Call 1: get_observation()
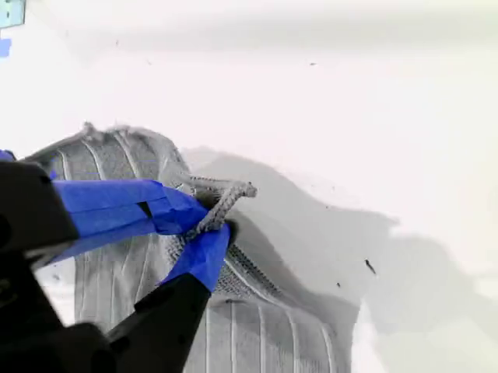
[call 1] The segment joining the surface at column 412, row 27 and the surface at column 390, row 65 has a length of 2.0 centimeters.
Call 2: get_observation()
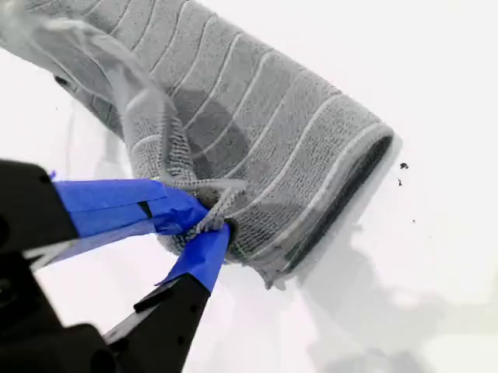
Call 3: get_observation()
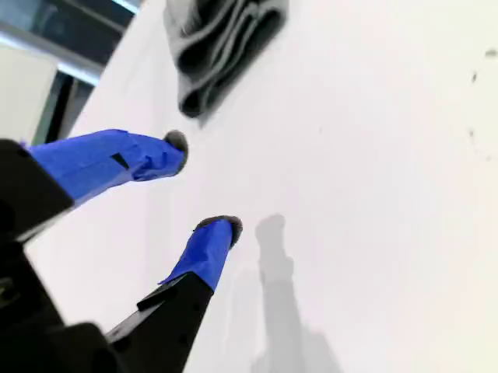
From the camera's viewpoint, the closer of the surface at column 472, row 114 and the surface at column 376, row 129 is the surface at column 472, row 114.
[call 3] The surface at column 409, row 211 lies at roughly 11.0 centimeters from the camera.
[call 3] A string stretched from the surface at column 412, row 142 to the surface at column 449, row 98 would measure 1.7 centimeters.
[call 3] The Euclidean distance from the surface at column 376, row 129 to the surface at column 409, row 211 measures 3.3 centimeters.
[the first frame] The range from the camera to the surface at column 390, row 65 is 18.4 centimeters.
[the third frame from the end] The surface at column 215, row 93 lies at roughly 22.2 centimeters from the camera.
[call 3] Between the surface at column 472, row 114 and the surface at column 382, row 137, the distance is 2.8 centimeters.
